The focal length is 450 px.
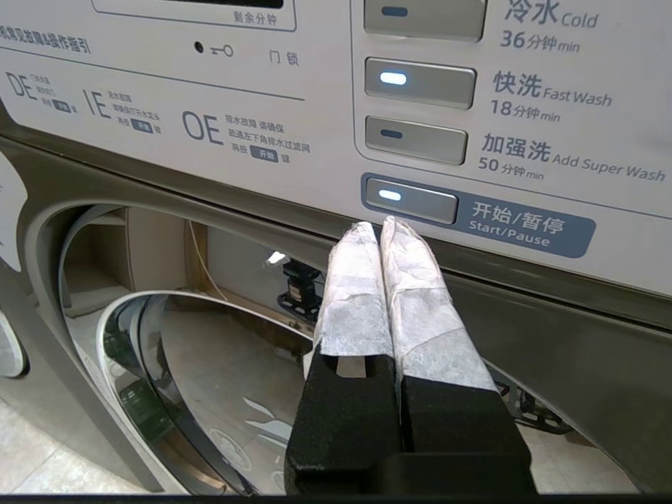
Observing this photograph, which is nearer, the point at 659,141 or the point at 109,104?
the point at 659,141

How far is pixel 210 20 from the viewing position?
5.57 inches

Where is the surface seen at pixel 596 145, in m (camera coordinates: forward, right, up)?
(0.113, 0.066, 0.027)

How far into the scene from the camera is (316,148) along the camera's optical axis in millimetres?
152

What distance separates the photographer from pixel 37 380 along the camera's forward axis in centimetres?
74.2

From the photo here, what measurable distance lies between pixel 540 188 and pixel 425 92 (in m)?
0.042

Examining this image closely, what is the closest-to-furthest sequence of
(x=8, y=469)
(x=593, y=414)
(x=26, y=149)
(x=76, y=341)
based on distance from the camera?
(x=593, y=414), (x=26, y=149), (x=76, y=341), (x=8, y=469)

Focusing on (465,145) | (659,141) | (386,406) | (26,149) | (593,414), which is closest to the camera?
(386,406)

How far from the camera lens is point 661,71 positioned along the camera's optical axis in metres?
0.098

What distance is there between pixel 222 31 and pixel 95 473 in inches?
45.60

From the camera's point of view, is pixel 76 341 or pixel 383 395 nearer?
pixel 383 395

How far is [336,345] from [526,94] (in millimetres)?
79

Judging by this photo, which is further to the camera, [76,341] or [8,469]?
[8,469]

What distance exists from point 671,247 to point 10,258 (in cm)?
45.5

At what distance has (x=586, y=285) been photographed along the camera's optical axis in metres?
0.138

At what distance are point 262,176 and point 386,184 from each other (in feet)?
0.165

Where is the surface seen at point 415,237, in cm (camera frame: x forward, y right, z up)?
(12.3, 2.2, 0.4)

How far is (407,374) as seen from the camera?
0.274ft

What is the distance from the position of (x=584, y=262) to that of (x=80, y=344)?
0.453m

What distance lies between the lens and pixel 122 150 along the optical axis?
0.201 metres

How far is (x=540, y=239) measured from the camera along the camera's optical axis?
0.135 metres

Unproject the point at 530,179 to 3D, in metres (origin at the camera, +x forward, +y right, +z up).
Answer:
(0.125, 0.054, 0.020)

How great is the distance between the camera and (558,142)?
11.6 cm
